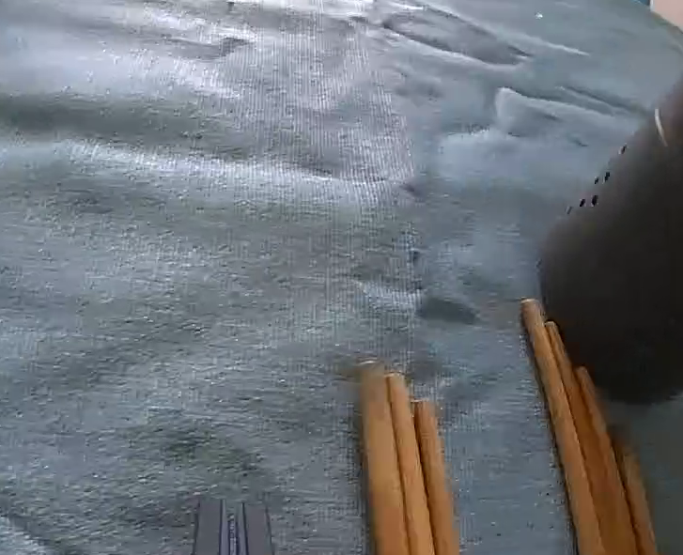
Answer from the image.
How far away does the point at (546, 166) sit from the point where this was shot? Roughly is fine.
23 cm, roughly.
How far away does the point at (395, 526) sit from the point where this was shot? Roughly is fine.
13 cm, roughly.
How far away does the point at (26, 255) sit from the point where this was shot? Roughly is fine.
14 cm, roughly.
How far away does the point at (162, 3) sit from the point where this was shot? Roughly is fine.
22 cm, roughly.
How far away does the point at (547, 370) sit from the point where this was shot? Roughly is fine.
17 cm, roughly.
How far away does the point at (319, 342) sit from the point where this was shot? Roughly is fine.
15 cm, roughly.
